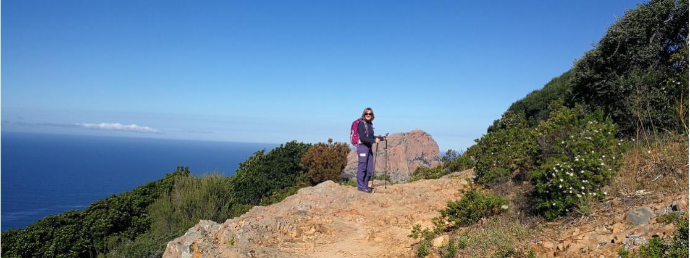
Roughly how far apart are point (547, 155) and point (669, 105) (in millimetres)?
3231

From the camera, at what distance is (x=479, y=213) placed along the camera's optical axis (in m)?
6.79

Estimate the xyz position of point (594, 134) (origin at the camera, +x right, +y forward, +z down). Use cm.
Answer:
(465, 739, 10)

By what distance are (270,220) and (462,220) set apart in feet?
11.7

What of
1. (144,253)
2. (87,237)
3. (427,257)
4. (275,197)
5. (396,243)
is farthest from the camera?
(275,197)

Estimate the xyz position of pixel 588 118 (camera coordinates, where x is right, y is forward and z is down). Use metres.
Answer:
(5.68, 9.26, -0.25)

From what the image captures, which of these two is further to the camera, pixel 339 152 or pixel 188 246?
pixel 339 152

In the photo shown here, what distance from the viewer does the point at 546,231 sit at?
18.1 feet

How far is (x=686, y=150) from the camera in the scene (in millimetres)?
6469

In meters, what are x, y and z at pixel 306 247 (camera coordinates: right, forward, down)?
(-0.68, 6.95, 2.07)

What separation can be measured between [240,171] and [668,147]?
45.3ft

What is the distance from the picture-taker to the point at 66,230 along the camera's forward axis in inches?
484

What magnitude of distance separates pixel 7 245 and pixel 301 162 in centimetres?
997

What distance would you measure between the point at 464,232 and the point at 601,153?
2.91 meters

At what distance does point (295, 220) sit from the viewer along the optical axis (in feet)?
26.5

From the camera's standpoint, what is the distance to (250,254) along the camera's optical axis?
5.90 m

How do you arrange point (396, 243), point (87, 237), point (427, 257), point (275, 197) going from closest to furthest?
1. point (427, 257)
2. point (396, 243)
3. point (87, 237)
4. point (275, 197)

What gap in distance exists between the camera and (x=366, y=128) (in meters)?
10.2

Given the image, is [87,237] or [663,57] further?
[87,237]

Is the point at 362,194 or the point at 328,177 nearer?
the point at 362,194

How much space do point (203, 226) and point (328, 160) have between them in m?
9.70

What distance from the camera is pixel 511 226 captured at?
19.7 feet

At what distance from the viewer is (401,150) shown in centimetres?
2206
